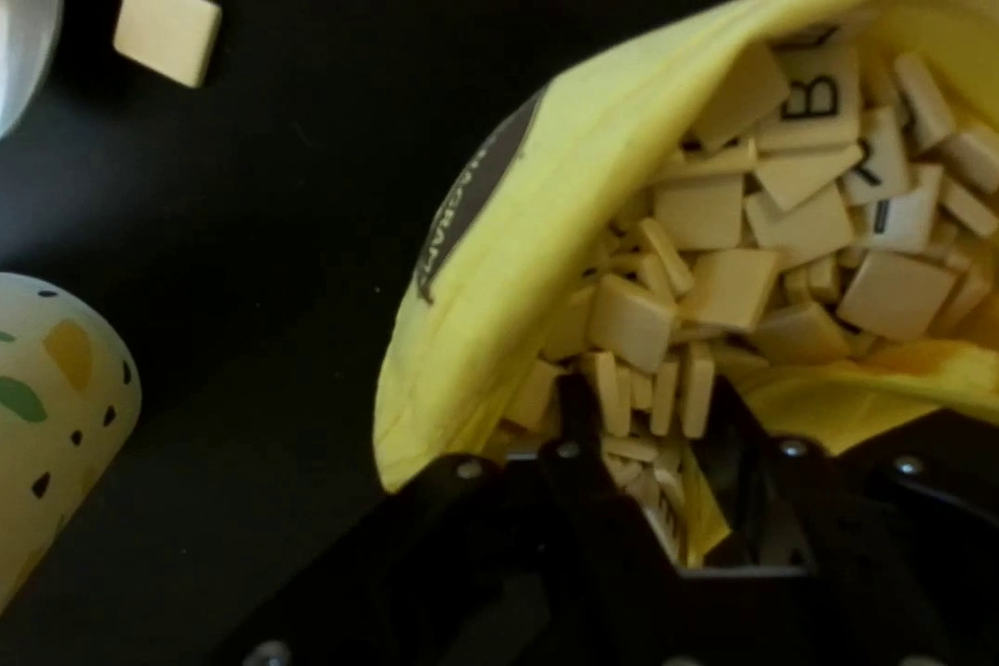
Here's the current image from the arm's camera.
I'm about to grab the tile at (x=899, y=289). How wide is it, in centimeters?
2.0 centimeters.

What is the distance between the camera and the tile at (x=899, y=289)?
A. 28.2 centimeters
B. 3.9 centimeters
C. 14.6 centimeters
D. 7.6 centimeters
C.

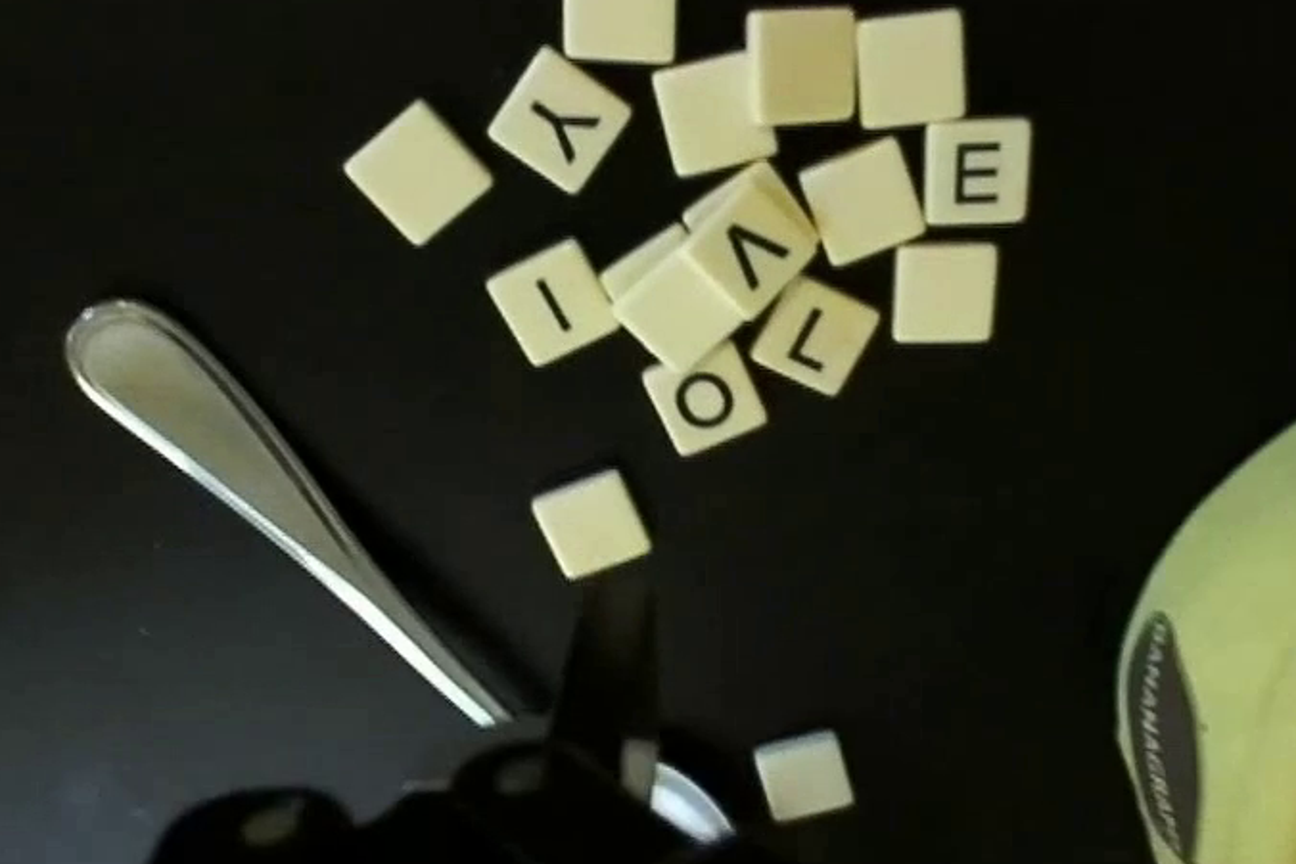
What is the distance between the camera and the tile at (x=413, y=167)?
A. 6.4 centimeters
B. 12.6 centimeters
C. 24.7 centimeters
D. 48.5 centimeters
C.

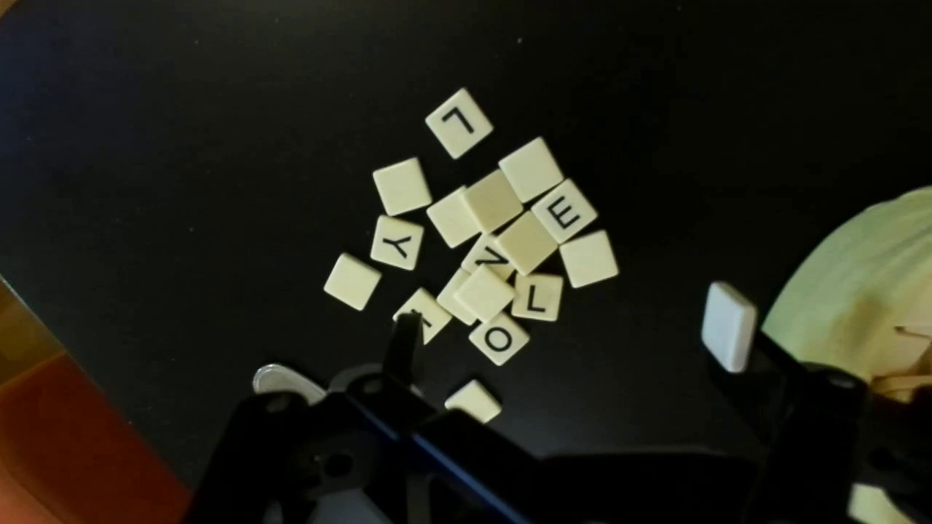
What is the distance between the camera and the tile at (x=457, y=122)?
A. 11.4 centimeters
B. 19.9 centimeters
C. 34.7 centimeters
B.

